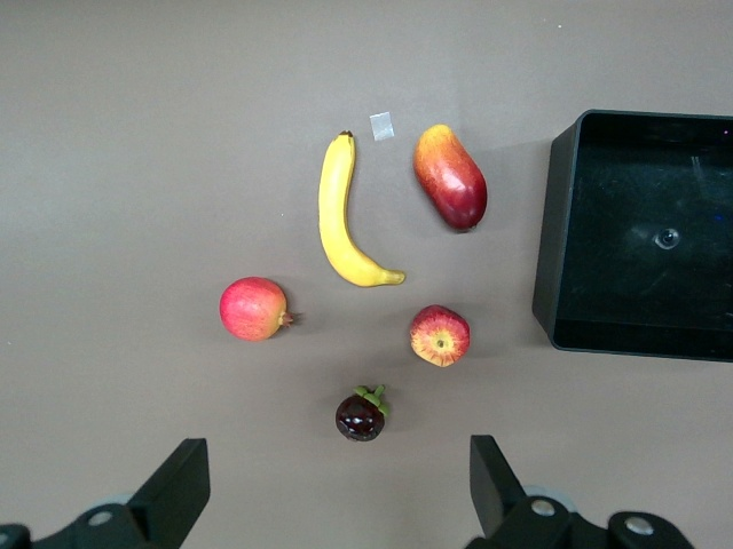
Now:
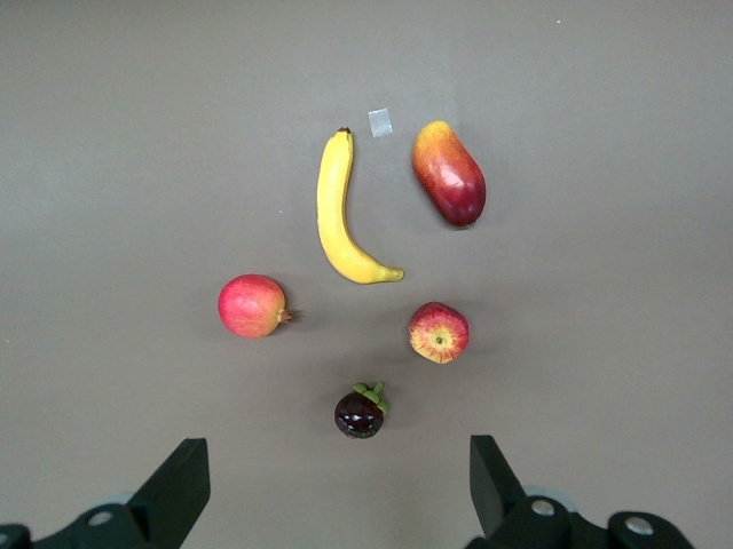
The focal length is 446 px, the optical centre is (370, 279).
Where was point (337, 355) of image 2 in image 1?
[338, 357]
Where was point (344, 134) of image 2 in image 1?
[346, 137]
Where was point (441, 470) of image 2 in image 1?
[442, 472]
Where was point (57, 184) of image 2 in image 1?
[59, 186]
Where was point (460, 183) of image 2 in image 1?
[462, 187]
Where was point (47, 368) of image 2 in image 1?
[48, 370]
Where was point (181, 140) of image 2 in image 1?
[183, 142]
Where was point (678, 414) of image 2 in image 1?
[678, 417]
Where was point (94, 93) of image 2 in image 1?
[96, 95]
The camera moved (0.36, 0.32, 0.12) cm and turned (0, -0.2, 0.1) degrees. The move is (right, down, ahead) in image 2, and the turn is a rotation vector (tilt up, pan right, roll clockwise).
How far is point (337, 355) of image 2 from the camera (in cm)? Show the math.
Same point in image 1: (338, 357)
Lens distortion: small
With the camera's turn undone = (338, 357) rotated by (0, 0.2, -0.1) degrees = (340, 357)
Shift in x = 340 - 337 = 3 px, too small to triangulate
Estimated depth: about 58.2 cm
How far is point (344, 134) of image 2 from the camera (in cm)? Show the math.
Same point in image 1: (346, 137)
Lens distortion: small
With the camera's turn undone = (346, 137) rotated by (0, 0.2, -0.1) degrees = (347, 137)
Shift in x = 347 - 344 = 3 px, too small to triangulate
Estimated depth: about 51.1 cm
